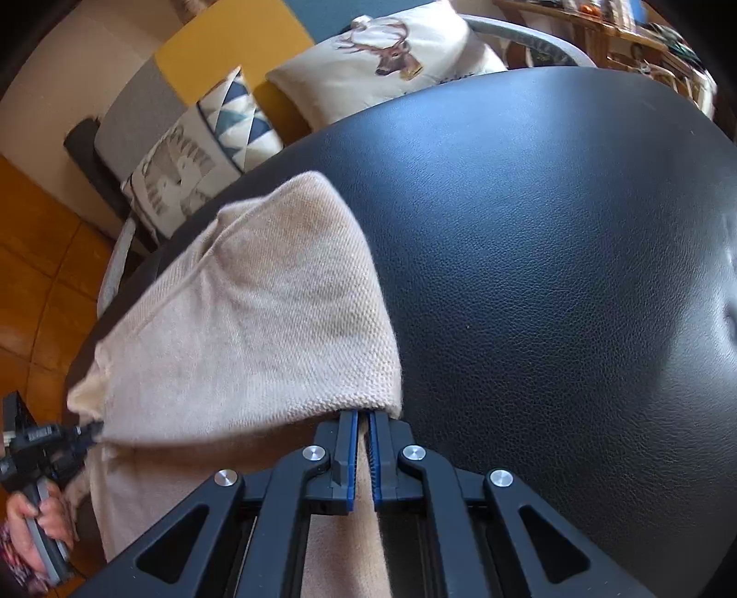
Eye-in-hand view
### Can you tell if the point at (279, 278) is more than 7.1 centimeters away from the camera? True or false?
True

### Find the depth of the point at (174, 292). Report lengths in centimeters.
Roughly 20.5 centimeters.

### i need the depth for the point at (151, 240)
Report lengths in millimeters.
Approximately 722 millimeters.

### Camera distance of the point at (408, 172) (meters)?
I'd estimate 0.172 meters.

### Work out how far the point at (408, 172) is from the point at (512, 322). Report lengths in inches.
Straight line: 4.8 inches.

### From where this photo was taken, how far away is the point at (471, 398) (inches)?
Around 4.2 inches.

